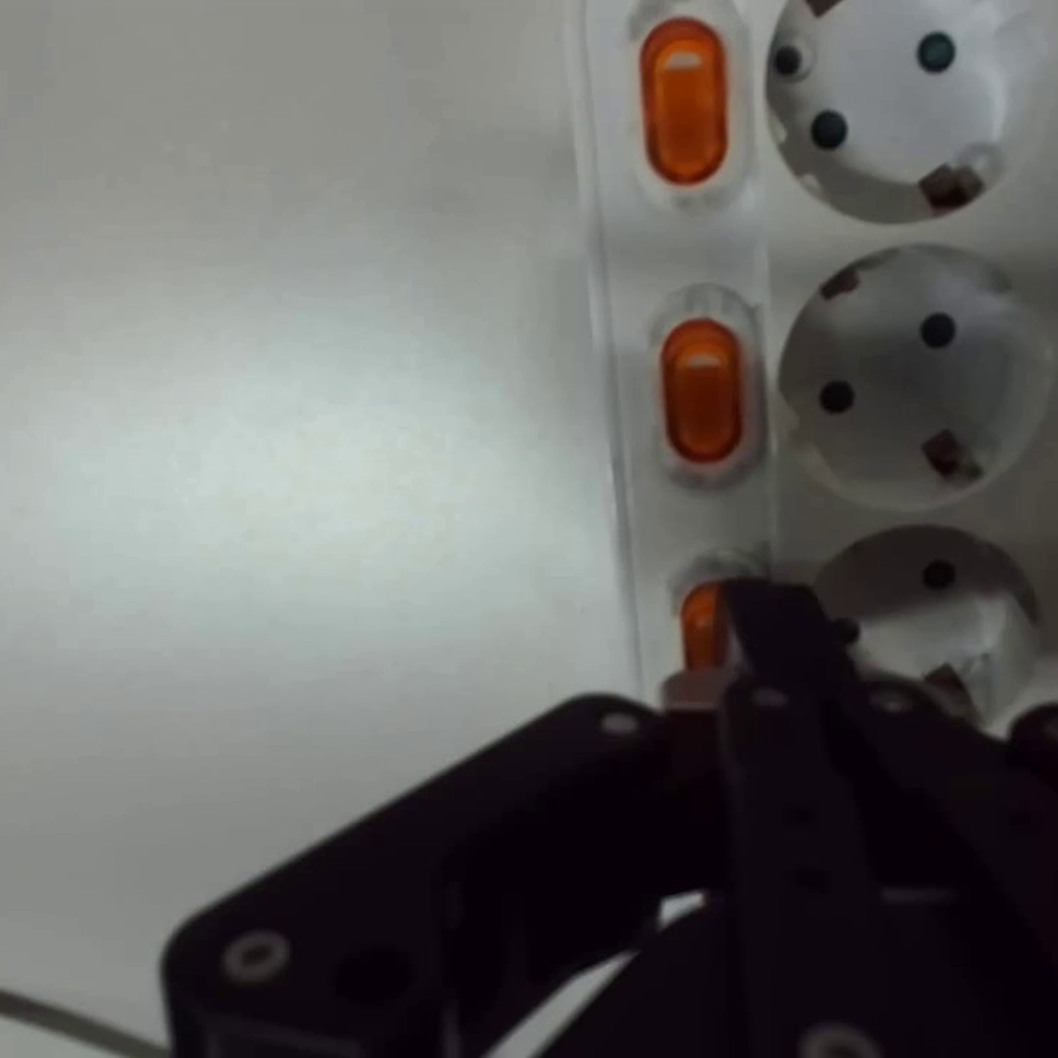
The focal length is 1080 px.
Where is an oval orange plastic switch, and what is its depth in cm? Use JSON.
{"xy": [685, 60], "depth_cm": 15.3}
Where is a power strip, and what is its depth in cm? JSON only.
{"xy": [842, 149], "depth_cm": 16.6}
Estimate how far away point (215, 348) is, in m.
0.212
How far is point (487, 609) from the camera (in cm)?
22.6
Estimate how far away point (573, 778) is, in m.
0.110
